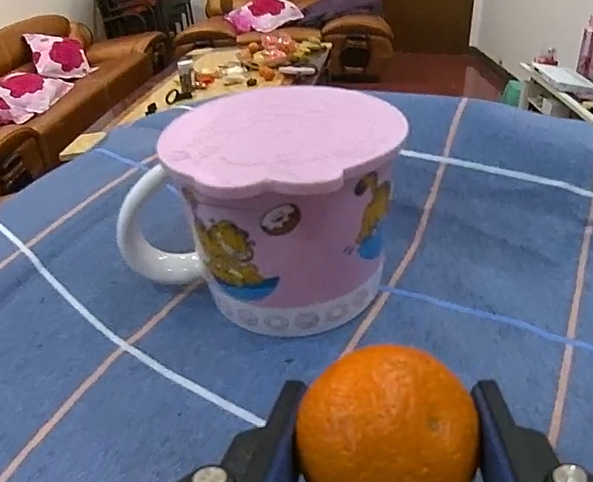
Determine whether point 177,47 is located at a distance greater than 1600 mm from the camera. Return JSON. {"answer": true}
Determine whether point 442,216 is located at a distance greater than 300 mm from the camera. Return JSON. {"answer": false}
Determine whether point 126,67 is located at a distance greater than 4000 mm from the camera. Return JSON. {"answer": false}
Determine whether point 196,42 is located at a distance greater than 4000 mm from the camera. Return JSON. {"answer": false}
